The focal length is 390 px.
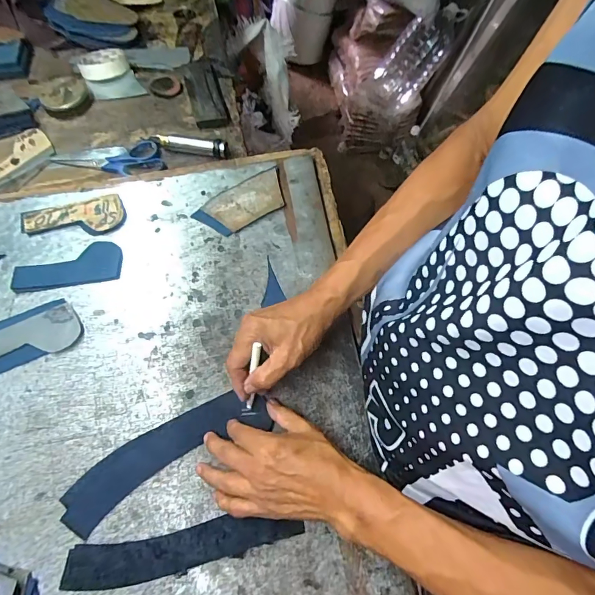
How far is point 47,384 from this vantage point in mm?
450

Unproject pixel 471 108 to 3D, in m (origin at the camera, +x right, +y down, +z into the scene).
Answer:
(0.728, -0.792, 1.650)

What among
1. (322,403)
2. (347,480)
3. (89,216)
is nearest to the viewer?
(347,480)

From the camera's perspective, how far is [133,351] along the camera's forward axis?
469 mm

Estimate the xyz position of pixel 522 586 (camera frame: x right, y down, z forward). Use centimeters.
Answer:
(15.2, 19.5, 26.7)

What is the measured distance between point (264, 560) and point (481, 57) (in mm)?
1752

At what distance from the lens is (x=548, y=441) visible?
0.222 metres

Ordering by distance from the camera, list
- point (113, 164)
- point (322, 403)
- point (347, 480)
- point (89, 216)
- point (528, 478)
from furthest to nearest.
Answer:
point (113, 164), point (89, 216), point (322, 403), point (347, 480), point (528, 478)

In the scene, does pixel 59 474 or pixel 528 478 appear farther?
pixel 59 474

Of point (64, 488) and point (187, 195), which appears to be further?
point (187, 195)

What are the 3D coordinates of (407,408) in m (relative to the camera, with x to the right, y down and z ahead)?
(0.089, 0.090, 0.320)

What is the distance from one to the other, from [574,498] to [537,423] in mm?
39

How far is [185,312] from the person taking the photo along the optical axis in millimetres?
489

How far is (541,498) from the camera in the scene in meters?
0.225

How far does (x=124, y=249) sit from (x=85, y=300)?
0.272 feet

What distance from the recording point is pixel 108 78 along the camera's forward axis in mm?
696

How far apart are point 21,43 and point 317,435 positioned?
851 mm

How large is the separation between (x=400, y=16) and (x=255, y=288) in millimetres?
1725

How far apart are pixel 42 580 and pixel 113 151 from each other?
56.0 centimetres

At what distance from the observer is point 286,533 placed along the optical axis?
0.386m

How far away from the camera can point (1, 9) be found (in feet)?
2.461

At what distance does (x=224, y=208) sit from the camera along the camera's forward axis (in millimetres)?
538

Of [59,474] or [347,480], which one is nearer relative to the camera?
[347,480]
